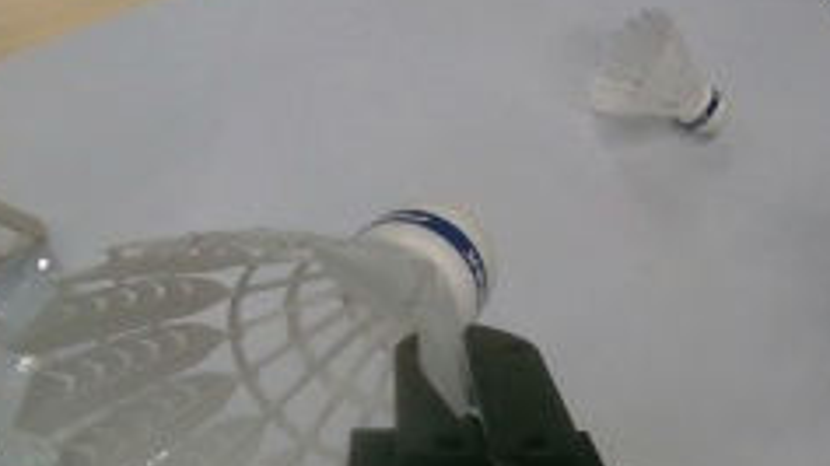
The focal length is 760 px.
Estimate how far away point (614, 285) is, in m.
0.419
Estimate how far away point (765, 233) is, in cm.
45.5
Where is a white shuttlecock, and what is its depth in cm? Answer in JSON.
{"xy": [646, 78], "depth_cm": 44.6}
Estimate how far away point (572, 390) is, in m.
0.393
